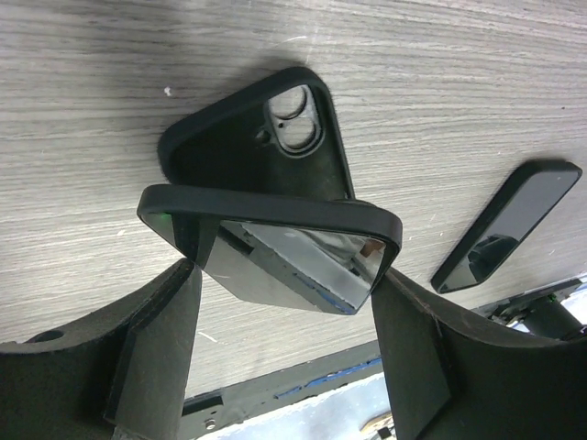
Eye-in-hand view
Along the viewing direction, how far away is the spot at [21, 161] in centimetres? Tell me briefly.
The depth is 13 centimeters.
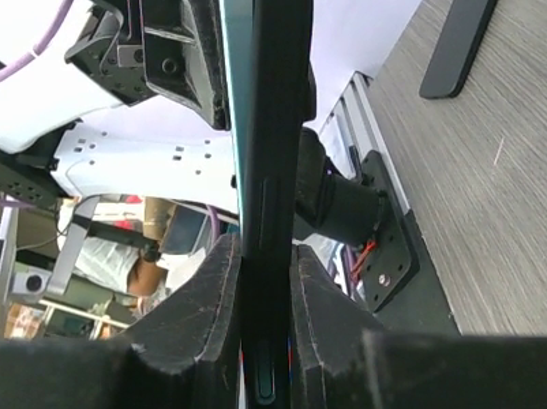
Along the viewing direction, how far away is the spot at [463, 286] in centimetres? Tell me briefly.
The depth is 39 centimeters.
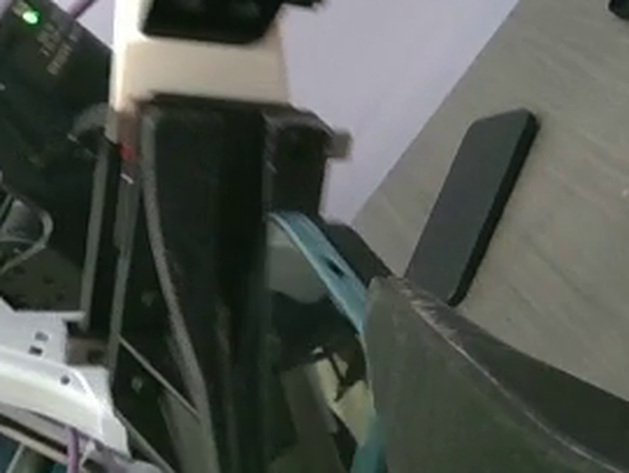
Along the viewing direction, how far away is the spot at [398, 66] in centimetres? Tell me briefly.
The depth is 81 centimeters.
